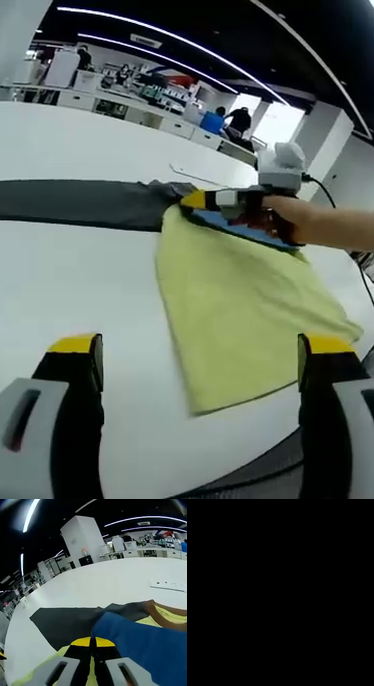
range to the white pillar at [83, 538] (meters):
2.04
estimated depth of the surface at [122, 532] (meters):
4.20
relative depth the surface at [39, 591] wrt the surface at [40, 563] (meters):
-3.73
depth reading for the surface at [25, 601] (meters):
0.55
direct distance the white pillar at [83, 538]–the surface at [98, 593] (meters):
2.41
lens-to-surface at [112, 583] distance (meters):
0.33
